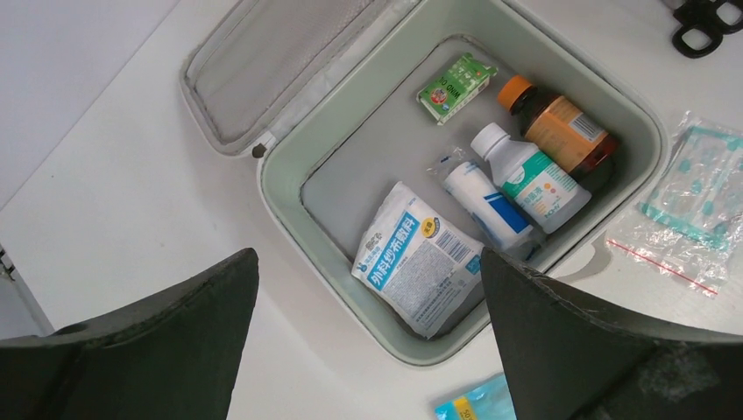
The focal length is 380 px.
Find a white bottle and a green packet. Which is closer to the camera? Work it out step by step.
White bottle: at (530, 177), depth ≈ 29.6 cm
Green packet: at (449, 92), depth ≈ 34.4 cm
Compare the depths: 29.6 < 34.4
Closer to the camera: white bottle
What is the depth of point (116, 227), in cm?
45.0
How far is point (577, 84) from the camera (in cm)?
28.4
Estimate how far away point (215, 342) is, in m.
0.108
